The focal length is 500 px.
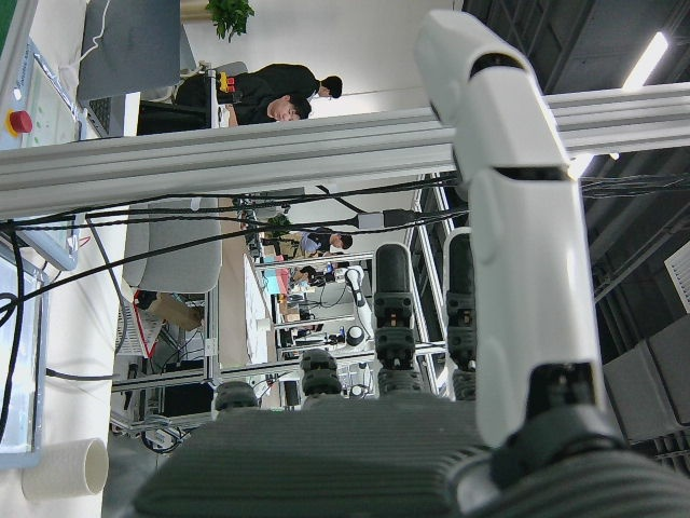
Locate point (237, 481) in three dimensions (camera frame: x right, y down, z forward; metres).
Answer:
(-0.019, 0.038, 0.086)

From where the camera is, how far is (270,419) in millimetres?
105

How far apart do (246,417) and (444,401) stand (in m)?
0.044

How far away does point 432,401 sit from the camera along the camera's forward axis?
0.376 feet

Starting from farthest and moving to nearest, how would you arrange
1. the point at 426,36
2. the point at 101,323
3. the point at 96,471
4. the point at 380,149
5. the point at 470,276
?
the point at 101,323
the point at 96,471
the point at 380,149
the point at 470,276
the point at 426,36

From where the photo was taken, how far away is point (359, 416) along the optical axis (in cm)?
10.8

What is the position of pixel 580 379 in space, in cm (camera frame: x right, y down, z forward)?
(3.8, 1.9, 8.1)

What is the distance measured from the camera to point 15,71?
34.3 centimetres

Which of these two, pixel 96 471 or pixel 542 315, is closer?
pixel 542 315

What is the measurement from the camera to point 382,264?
10.10 inches

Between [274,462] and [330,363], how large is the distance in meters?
0.136

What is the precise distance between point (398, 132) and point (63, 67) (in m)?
0.853

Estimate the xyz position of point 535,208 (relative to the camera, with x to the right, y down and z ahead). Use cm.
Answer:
(3.4, -1.0, 8.9)

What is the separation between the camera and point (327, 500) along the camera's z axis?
0.079 m

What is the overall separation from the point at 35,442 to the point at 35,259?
279mm

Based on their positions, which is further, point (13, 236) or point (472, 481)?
point (13, 236)

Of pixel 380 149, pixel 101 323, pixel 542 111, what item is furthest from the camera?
pixel 101 323

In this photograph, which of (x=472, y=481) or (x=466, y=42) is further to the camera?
(x=466, y=42)

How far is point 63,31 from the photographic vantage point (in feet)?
3.361

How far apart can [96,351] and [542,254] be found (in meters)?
1.104

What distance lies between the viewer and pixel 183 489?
0.274 feet

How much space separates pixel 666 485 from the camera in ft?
0.222

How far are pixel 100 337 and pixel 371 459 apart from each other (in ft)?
3.617
